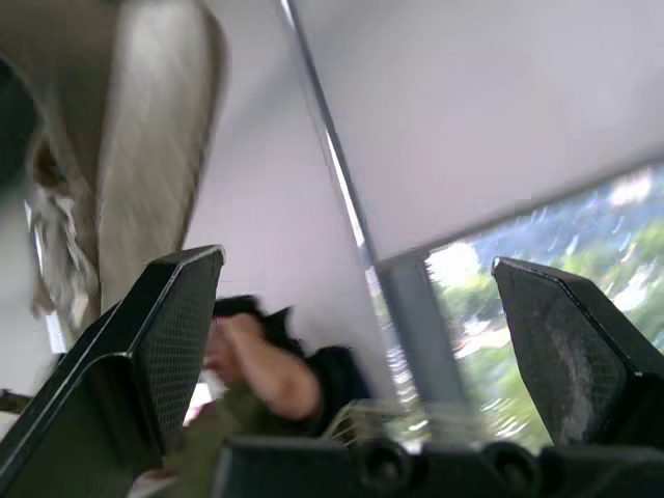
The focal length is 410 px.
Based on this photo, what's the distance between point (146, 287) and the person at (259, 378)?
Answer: ~863 millimetres.
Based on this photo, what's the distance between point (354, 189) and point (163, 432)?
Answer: ~1027 millimetres.
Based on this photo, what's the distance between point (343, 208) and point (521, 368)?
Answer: ~1031 millimetres.
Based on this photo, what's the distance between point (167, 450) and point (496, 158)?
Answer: ~895 millimetres.
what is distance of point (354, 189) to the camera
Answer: ~1077 millimetres.
